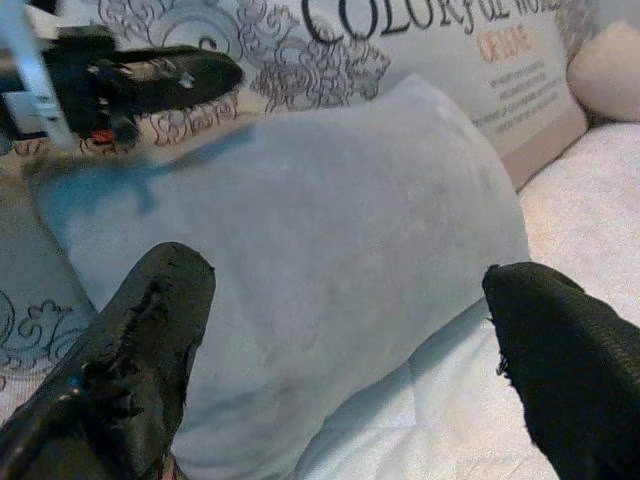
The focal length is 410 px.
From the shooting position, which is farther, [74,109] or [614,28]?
[614,28]

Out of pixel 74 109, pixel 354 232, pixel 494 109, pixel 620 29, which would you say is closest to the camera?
pixel 74 109

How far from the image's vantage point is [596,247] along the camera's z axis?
0.463 meters

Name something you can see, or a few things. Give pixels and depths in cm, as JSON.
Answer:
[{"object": "pillow", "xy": [301, 269], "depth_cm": 24.7}]

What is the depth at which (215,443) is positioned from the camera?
0.231m

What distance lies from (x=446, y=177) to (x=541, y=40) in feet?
1.845

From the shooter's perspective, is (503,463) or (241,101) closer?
(503,463)

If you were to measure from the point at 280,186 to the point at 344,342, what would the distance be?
10.8 cm

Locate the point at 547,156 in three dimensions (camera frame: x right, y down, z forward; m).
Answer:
(0.397, -0.143, 0.707)

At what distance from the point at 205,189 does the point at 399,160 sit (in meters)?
0.148

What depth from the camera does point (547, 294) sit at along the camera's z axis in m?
0.079

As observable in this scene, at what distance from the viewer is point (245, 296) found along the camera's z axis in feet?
0.759

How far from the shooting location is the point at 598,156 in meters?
0.724

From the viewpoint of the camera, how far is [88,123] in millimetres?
223

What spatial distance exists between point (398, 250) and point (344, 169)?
69mm

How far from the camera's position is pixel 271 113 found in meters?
0.345

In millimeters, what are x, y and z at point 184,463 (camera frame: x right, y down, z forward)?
(-78, 130, 235)

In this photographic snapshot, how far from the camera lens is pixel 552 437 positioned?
0.245 ft
